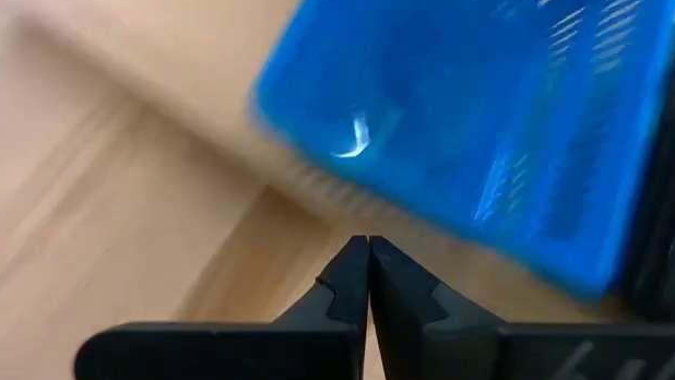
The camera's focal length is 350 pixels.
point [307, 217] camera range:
19 centimeters
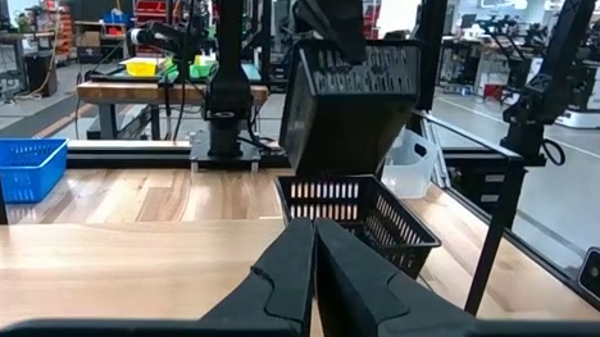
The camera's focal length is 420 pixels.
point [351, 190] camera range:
49 centimeters
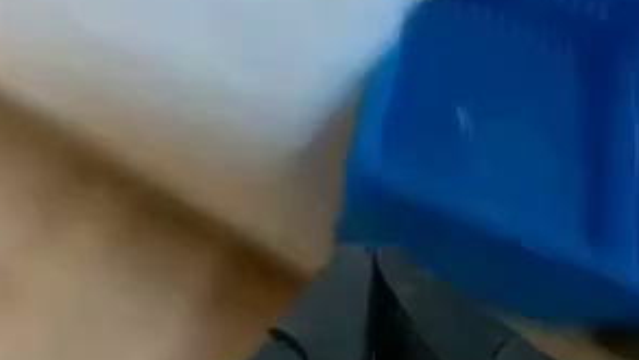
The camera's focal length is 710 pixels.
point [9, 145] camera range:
30 centimeters
